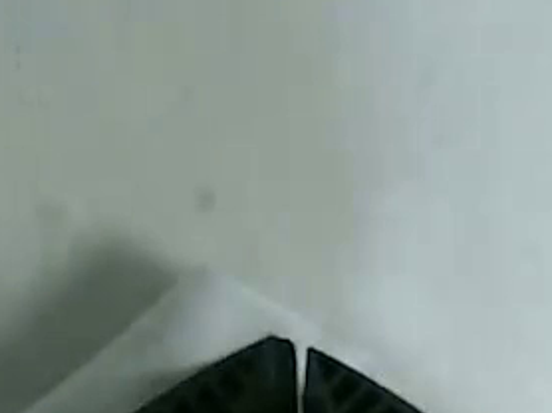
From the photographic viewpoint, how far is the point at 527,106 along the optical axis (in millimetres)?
146

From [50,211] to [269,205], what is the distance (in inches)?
1.33

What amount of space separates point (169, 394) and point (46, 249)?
38mm

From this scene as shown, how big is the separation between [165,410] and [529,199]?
7.0 centimetres

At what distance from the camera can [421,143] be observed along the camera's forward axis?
145mm

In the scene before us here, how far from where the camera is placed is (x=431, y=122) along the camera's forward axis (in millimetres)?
145

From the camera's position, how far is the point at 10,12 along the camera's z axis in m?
0.142

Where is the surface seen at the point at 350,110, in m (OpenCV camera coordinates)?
(0.012, -0.016, 0.145)

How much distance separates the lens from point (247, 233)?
144 mm

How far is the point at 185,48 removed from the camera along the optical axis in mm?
143

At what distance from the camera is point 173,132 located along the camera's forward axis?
14.3cm

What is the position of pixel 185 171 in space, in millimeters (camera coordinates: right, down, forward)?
(-14, -5, 143)

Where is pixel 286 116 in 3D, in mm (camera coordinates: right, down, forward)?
(2, -14, 144)

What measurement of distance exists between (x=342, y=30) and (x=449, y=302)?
0.156 ft

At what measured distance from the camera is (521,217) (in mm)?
146

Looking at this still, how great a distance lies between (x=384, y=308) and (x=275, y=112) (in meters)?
0.036

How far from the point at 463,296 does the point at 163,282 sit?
0.160 feet

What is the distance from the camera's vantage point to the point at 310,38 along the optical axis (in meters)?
0.144
